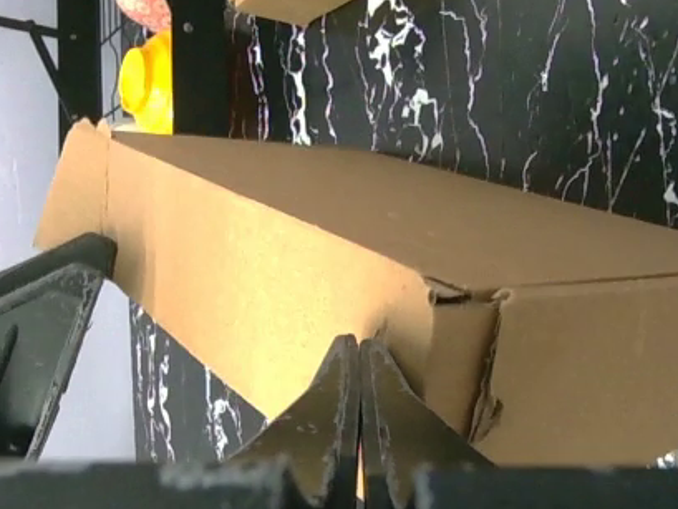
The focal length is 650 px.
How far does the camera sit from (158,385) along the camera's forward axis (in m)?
0.751

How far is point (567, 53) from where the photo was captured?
310mm

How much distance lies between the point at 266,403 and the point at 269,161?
0.129 metres

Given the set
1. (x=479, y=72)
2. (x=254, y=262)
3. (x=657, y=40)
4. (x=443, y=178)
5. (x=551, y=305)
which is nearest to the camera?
(x=551, y=305)

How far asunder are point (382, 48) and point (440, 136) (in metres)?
0.081

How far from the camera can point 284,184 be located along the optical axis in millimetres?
229

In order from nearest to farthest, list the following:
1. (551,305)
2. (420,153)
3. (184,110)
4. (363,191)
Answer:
(551,305), (363,191), (420,153), (184,110)

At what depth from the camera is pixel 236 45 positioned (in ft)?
1.891

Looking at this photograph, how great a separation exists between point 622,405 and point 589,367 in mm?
26

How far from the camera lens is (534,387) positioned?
0.146 meters

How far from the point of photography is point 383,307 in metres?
0.145

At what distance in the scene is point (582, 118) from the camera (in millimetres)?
305

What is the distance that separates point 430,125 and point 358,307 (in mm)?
256

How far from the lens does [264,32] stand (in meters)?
0.538

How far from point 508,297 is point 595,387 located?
0.048 metres

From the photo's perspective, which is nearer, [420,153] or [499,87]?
[499,87]

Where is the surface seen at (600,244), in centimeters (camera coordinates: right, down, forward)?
(8.3, -0.3, 20.2)

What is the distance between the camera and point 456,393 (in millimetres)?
136

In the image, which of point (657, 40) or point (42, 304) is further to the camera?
point (657, 40)

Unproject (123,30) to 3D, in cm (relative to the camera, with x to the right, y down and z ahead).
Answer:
(-24.9, -25.9, 76.4)

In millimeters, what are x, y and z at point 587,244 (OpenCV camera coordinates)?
(78, -3, 199)

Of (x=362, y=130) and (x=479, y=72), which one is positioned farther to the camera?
(x=362, y=130)

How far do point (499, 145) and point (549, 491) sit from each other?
1.082 feet
